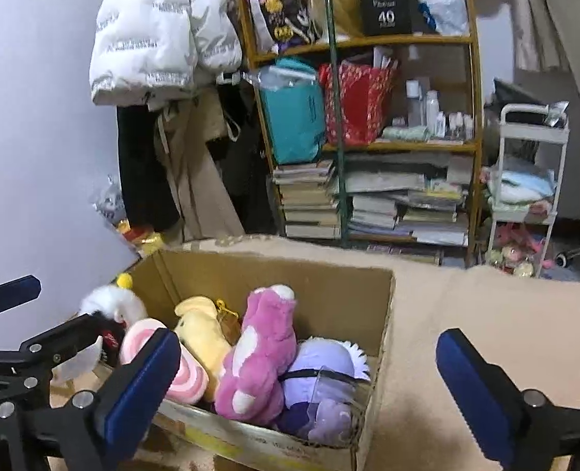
### Which has the larger depth value, the spot at (429, 336) or the spot at (154, 392)? Use a full sentence.
Comparing the spot at (429, 336) with the spot at (154, 392), the object at greater depth is the spot at (429, 336).

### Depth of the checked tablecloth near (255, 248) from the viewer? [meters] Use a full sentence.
I can't find the checked tablecloth in this picture.

### Where in the image do you see a purple plush, and how far from the camera (in meters)?
(326, 364), 0.23 meters

### At which pixel can you see a bookshelf, and how far away, in meters?
(414, 147), 0.88 meters

